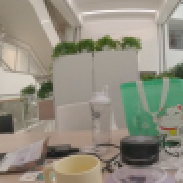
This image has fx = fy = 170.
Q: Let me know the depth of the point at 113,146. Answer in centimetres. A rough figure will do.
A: 65 centimetres
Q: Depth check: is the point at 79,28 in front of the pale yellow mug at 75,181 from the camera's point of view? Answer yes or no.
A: no
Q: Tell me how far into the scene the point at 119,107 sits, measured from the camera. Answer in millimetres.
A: 2796 millimetres
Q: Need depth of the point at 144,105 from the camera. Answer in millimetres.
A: 621 millimetres
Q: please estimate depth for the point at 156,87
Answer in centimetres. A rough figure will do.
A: 61 centimetres
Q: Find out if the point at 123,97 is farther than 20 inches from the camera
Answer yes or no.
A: yes
